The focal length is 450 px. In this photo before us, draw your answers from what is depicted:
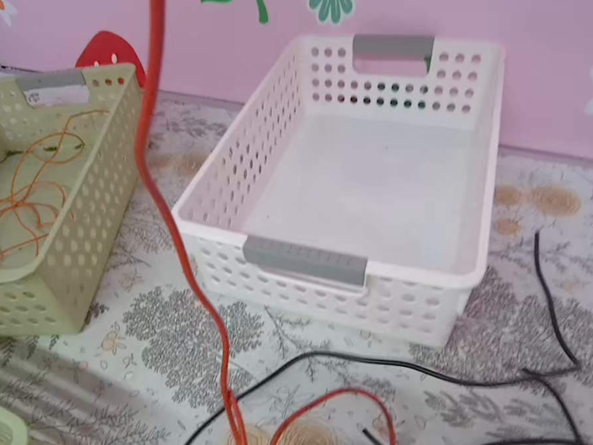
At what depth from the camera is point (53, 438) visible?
0.942 feet

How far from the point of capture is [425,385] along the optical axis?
0.297m

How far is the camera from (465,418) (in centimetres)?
27.9

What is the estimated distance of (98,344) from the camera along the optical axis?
1.112 feet

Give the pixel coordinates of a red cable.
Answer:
(226, 366)

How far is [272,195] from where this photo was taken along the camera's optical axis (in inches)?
17.56

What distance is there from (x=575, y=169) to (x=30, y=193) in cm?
56.0

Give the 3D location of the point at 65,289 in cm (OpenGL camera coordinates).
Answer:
(-17.6, -4.9, -32.5)

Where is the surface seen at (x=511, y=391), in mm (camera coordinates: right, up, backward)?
(140, -104, -290)

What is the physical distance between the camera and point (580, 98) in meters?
0.450

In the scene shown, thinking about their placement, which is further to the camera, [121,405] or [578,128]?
[578,128]

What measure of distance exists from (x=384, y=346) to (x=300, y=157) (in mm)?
230

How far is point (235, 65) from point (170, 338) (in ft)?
1.216

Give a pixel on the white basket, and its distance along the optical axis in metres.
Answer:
[211,179], 0.355 metres

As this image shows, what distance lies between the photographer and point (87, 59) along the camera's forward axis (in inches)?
27.20

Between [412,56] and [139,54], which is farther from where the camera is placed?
[139,54]

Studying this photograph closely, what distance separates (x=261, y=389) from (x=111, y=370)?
11.7cm

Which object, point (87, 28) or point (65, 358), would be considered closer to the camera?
point (65, 358)

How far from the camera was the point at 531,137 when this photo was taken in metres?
0.489
